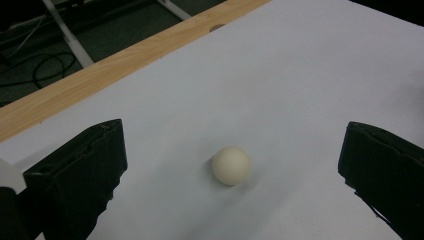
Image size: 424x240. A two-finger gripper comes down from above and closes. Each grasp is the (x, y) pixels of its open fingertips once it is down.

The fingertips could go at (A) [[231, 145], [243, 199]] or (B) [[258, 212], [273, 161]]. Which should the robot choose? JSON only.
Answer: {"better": "A", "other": "misses"}

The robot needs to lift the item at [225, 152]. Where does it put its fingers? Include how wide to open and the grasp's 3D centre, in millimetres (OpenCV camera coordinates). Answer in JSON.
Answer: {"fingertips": [[203, 167], [258, 174]], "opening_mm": 60, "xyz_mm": [21, 56, 237]}

